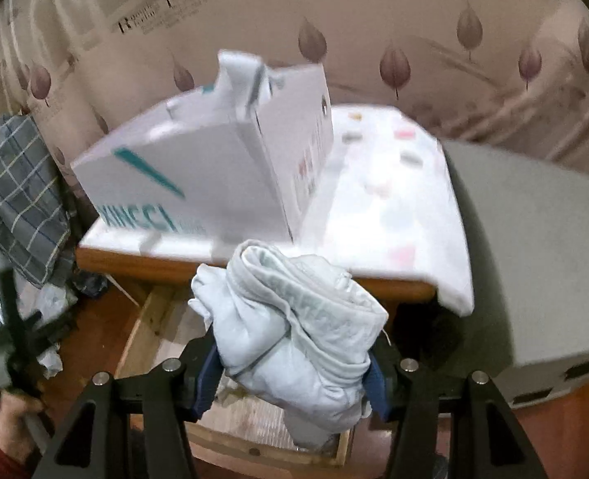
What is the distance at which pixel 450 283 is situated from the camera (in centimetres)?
17.4

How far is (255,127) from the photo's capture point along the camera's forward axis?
0.14 metres

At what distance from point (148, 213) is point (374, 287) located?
0.23m

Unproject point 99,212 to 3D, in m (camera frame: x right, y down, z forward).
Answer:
(-0.277, -0.041, 0.281)

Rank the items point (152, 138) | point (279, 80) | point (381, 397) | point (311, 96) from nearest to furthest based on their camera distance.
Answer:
1. point (381, 397)
2. point (152, 138)
3. point (279, 80)
4. point (311, 96)

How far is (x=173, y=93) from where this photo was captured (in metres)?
0.48

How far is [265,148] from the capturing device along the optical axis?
0.16 meters

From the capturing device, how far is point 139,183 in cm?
20.4

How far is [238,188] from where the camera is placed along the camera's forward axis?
182mm

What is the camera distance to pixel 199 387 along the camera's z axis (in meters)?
0.07

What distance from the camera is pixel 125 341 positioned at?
0.70 metres

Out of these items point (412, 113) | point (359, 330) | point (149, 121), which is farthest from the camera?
point (412, 113)

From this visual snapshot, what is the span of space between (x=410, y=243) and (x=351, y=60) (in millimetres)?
381

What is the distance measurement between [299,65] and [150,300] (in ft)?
1.71

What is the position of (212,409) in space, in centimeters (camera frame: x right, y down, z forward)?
(-12.4, 26.0, 30.9)

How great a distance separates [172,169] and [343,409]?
19.6 centimetres

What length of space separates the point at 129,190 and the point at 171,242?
0.239 feet

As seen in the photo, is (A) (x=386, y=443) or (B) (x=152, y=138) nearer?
(B) (x=152, y=138)

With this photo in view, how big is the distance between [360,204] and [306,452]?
0.30 m

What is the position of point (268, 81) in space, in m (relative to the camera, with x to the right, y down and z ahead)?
(-0.023, -0.144, 0.198)

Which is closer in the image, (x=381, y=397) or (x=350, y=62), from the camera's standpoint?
(x=381, y=397)

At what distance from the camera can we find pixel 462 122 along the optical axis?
1.282ft

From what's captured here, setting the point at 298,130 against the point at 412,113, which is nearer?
the point at 298,130
